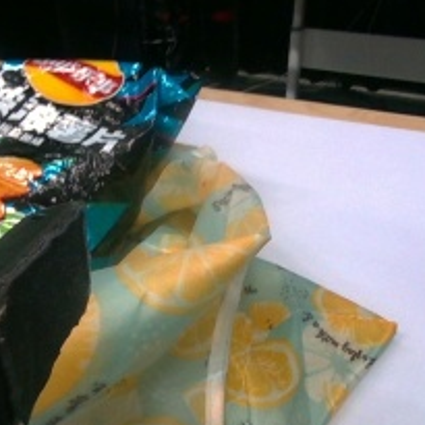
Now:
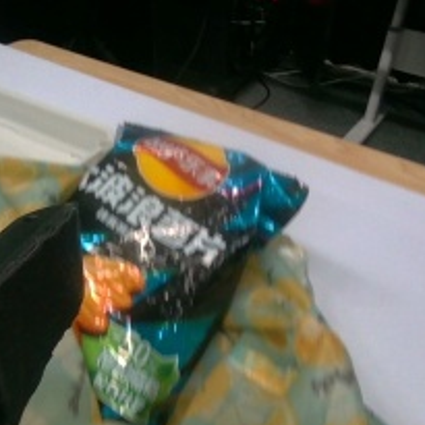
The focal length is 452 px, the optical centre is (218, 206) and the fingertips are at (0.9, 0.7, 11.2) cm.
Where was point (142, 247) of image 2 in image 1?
[37, 146]
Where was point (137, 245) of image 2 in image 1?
[33, 144]
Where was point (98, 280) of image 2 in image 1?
out of view
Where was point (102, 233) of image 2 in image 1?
out of view
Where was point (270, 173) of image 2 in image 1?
[164, 74]
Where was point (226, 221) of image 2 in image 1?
[124, 119]
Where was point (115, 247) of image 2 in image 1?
[9, 147]
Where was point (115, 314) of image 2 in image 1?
[11, 201]
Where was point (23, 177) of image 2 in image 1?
out of view
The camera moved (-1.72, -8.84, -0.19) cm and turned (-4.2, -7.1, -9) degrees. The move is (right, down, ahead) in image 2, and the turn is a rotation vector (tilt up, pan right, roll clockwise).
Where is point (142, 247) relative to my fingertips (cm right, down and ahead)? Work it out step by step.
Match in image 1: (37, 146)
Lens distortion: small
Without the rotation = (37, 146) rotated by (4.2, 7.1, 9) degrees = (111, 92)
Disparity in y = 92 - 247 = -155 px
Pixels from centre = 92 - 206 = -114 px
Depth = (focal length * move down - pixels from centre * move ahead) / disparity = (452 * (-8.84) - (-114) * (-0.19)) / (-155) = (-3995.68 - 21.66) / (-155) = -4017.34 / (-155) = 25.9 cm
Right of the camera = (x - centre x) * depth / focal length = (142 - 218) * 25.9 / 452 = -4.4 cm
Down from the camera = (y - centre y) * depth / focal length = (247 - 206) * 25.9 / 452 = 2.3 cm
Offset = (right, down, depth) - fingertips = (-4.4, 2.3, 25.9) - (0.9, 0.7, 11.2) = (-5.3, 1.6, 14.7) cm
Would the fingertips close on that exact spot? no
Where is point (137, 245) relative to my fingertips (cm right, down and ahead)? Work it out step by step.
Match in image 1: (33, 144)
Lens distortion: small
Without the rotation = (33, 144) rotated by (4.2, 7.1, 9) degrees = (107, 90)
Disparity in y = 90 - 245 = -155 px
Pixels from centre = 90 - 206 = -116 px
Depth = (focal length * move down - pixels from centre * move ahead) / disparity = (452 * (-8.84) - (-116) * (-0.19)) / (-155) = (-3995.68 - 22.04) / (-155) = -4017.72 / (-155) = 25.9 cm
Right of the camera = (x - centre x) * depth / focal length = (137 - 218) * 25.9 / 452 = -4.6 cm
Down from the camera = (y - centre y) * depth / focal length = (245 - 206) * 25.9 / 452 = 2.2 cm
Offset = (right, down, depth) - fingertips = (-4.6, 2.2, 25.9) - (0.9, 0.7, 11.2) = (-5.5, 1.5, 14.7) cm
Would the fingertips close on that exact spot? no
